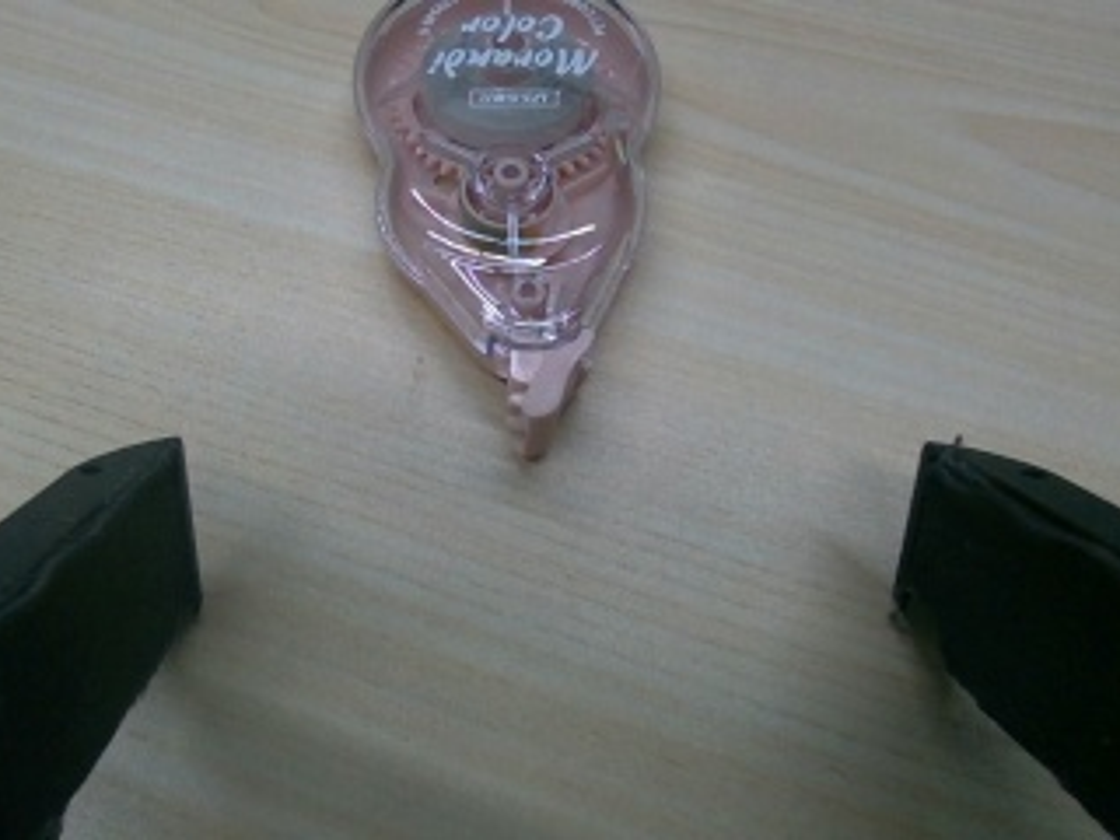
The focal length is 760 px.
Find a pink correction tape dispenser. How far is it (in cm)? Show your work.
Position in the image: (509, 85)
Opposite edges: (383, 229), (638, 229)
Span in pixels = 638 − 383 = 255 px
Real span ≈ 3.9 cm
Depth = focal length × real span / span in pixels = 760 × 3.9 / 255 = 11.6 cm
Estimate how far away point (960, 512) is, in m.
0.076
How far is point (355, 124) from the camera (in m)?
0.140
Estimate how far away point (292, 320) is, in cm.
12.0
